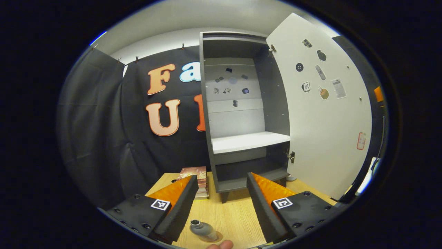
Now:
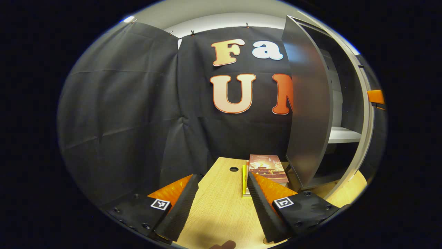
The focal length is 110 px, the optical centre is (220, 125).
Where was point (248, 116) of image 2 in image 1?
[179, 136]
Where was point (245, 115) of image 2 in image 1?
[176, 135]
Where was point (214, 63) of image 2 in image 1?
[148, 92]
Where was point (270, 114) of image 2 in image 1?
[195, 132]
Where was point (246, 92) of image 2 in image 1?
[173, 116]
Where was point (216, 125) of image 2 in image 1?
[156, 146]
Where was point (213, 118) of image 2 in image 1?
[153, 141]
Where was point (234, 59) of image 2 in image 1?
[164, 86]
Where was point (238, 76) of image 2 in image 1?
[166, 103]
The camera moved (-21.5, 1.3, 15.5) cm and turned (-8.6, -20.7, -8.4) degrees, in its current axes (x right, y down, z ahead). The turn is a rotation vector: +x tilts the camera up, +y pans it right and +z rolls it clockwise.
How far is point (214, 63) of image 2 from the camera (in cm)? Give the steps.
In image 1: (148, 92)
Lens distortion: too large to triangulate
Estimated depth ≈ 72.6 cm
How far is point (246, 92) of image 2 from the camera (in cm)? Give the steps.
In image 1: (173, 116)
Lens distortion: too large to triangulate
Estimated depth ≈ 70.7 cm
